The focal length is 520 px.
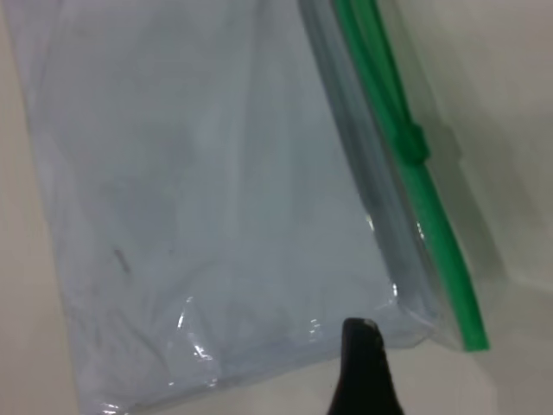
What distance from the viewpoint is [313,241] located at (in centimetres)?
20.2

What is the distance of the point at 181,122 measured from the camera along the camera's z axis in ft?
0.808

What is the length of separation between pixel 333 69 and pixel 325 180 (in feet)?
0.134

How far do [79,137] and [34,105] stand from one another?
0.054 metres

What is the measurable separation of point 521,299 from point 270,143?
108 mm

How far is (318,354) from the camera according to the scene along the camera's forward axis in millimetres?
203

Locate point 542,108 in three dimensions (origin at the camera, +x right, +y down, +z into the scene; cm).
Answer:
(7.8, -3.0, 15.3)

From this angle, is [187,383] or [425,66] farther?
[187,383]

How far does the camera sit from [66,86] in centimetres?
30.5

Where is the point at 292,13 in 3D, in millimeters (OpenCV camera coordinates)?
(8, -77, 206)

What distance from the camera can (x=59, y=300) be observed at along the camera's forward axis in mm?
319

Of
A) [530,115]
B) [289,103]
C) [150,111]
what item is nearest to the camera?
[530,115]

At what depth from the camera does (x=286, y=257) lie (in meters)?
0.211

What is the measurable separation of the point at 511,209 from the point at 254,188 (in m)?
0.100

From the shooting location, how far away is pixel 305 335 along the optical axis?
0.206 metres

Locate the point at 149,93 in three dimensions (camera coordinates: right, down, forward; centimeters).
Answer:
(-6.0, -5.8, 26.0)

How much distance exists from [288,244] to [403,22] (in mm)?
91

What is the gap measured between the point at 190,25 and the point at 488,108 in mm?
140

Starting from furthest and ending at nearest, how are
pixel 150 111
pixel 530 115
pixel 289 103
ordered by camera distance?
pixel 150 111, pixel 289 103, pixel 530 115

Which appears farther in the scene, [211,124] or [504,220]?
[211,124]

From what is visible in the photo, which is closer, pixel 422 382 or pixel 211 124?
pixel 422 382

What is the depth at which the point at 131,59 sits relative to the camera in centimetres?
26.8

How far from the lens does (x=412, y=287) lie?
7.01 inches
